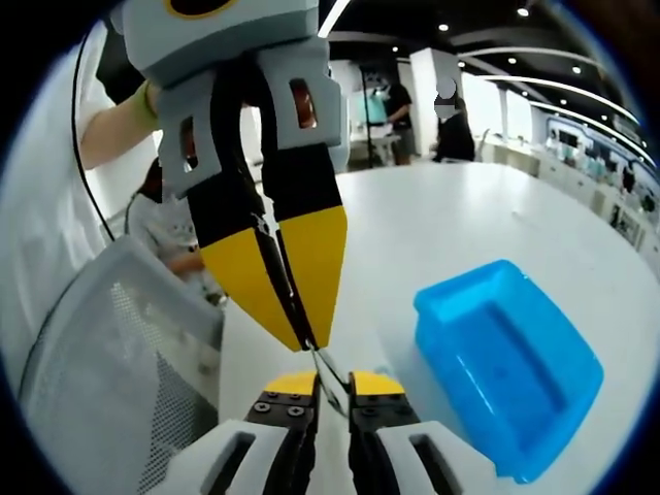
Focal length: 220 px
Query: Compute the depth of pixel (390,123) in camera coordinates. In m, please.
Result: 1.732
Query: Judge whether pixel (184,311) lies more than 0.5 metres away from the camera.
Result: No
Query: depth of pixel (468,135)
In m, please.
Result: 1.312
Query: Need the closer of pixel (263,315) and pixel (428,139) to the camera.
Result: pixel (263,315)
